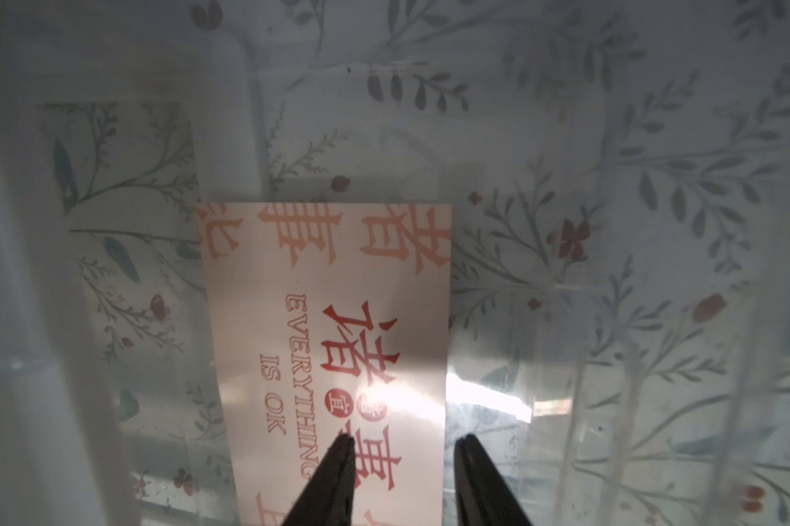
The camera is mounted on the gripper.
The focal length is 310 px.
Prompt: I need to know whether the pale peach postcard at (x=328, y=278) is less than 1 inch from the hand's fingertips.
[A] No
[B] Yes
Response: A

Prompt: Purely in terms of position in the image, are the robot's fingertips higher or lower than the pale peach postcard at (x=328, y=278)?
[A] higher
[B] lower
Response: B

